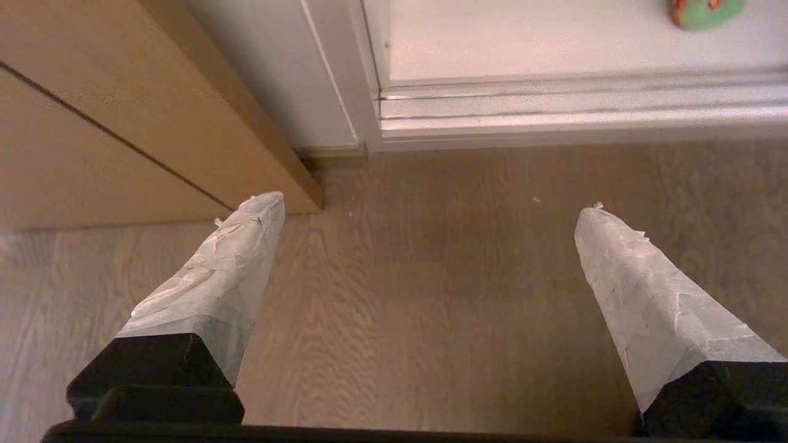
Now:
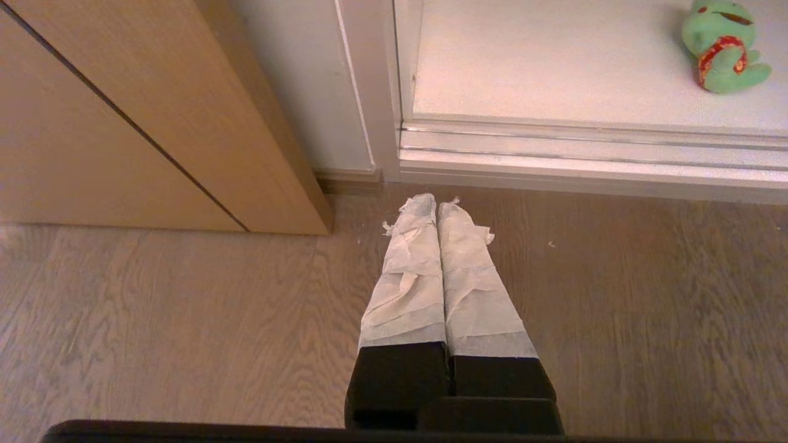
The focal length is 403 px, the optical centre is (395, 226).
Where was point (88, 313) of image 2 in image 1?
[101, 310]
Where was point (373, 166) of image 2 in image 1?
[356, 140]
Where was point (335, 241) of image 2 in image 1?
[328, 217]
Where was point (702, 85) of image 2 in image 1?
[677, 23]
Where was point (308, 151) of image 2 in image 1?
[290, 132]
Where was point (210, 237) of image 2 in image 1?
[205, 225]
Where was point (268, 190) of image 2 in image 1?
[256, 179]
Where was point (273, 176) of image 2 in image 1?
[259, 167]
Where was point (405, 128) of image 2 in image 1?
[384, 97]
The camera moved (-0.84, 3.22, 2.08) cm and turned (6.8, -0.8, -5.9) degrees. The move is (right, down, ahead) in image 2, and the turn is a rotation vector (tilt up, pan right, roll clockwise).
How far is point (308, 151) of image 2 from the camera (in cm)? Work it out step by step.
Match in image 1: (290, 132)
Lens distortion: small
Corrected for the turn = (290, 132) rotated by (-6.8, 0.8, 5.9) degrees = (306, 172)
Shift in y = 172 - 151 = 21 px
Pixels from centre = 172 - 226 = -54 px
Depth = (focal length · move down - pixels from centre · move ahead) / shift = (403 · 3.22 - (-54) · 2.08) / 21 = (1297.66 - (-112.32)) / 21 = 1409.98 / 21 = 67.1 cm
